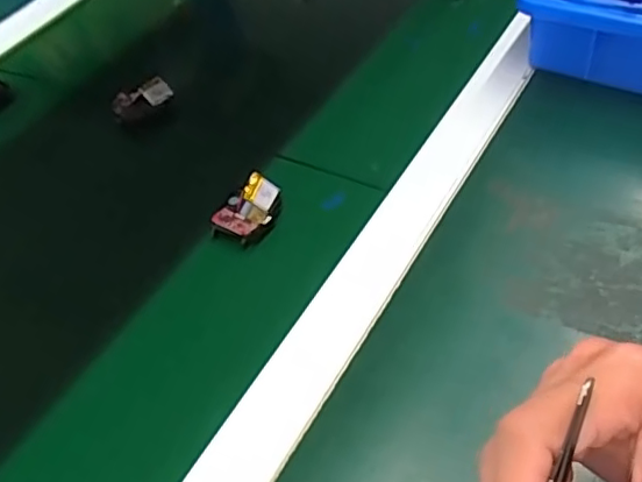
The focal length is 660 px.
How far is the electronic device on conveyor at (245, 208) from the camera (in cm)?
43.5
